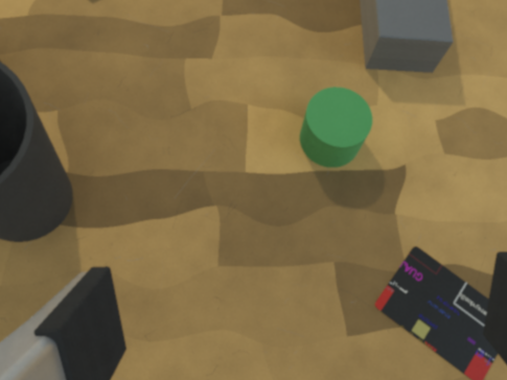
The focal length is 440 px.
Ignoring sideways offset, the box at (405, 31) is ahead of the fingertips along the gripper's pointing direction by 23.8 centimetres.
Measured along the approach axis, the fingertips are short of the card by 14.8 centimetres.
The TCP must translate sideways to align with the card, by 10.3 centimetres right.
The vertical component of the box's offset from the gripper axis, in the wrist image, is 8.2 centimetres up.
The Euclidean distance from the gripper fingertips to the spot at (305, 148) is 20.8 centimetres.
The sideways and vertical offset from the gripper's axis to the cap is 3.2 centimetres right and 2.3 centimetres up.
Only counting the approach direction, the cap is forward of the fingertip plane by 19.1 centimetres.
